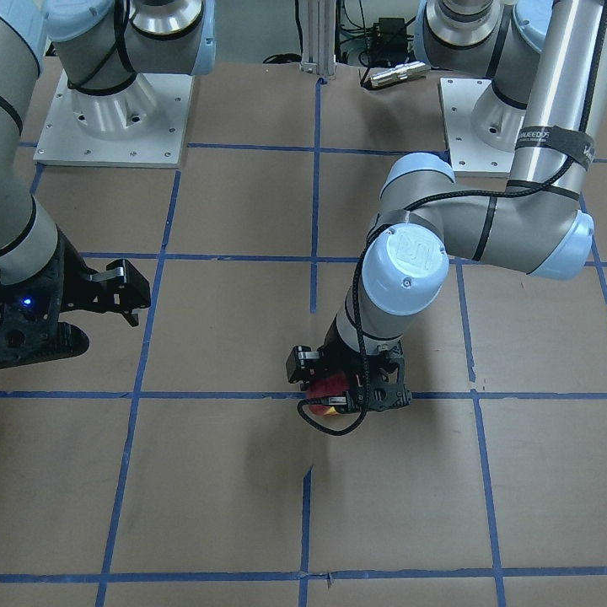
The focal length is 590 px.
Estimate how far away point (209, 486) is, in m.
0.78
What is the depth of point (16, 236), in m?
0.42
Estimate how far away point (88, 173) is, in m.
1.04
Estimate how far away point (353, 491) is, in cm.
78.9
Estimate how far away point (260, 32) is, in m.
2.29
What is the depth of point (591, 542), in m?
0.77
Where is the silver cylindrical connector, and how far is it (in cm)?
(408, 71), 118.1 cm
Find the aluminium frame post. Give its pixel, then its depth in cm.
(318, 16), 108.6 cm
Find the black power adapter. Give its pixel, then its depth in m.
(389, 33), 2.233 m
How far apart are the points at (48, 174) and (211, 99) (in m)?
0.33
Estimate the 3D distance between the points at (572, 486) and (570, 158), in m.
0.46
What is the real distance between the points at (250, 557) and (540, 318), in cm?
55.7
